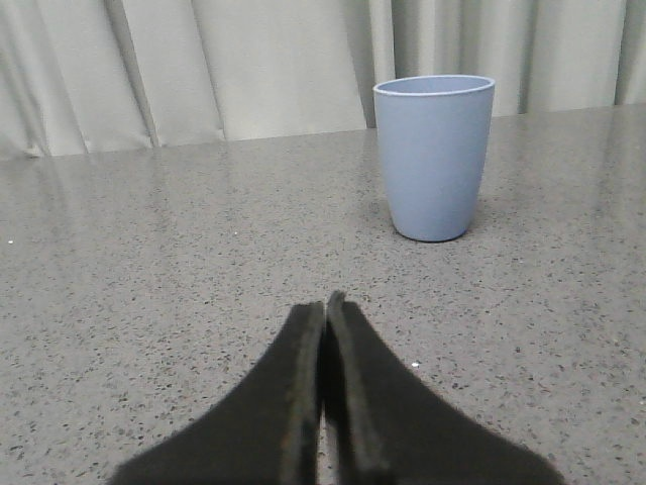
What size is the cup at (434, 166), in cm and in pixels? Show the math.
True size ≈ 12.1 cm
Opposite edges: (434, 76), (434, 240)
Apparent size = 240 - 76 = 164 px
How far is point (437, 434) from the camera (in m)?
0.07
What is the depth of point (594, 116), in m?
0.65
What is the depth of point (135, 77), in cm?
63.2
